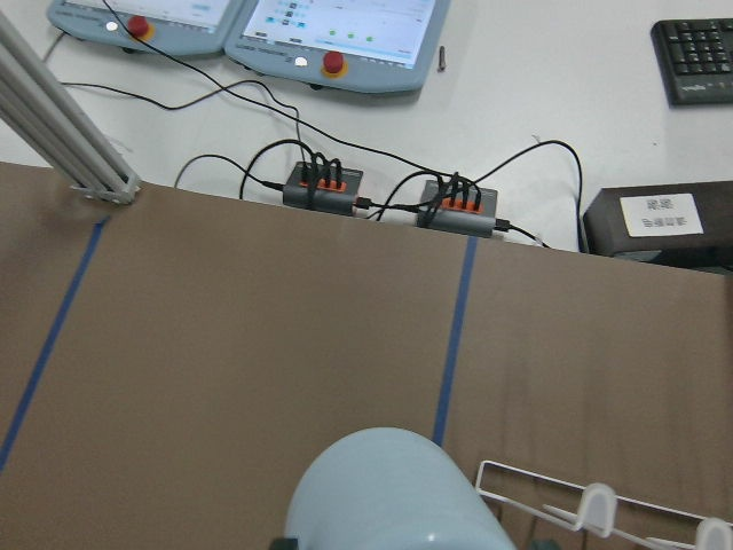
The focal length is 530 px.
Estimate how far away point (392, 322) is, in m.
0.526
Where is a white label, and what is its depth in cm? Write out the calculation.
Pixel: (660, 214)
Opposite edges: (624, 217), (697, 213)
Size in the image = sqrt((697 - 624)^2 + (217 - 213)^2) = 73 px
Physical size ≈ 8.1 cm
Depth = focal length * physical size / size in the image = 530 * 8.1 / 73 = 58.8 cm
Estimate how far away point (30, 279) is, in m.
0.563
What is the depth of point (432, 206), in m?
0.607
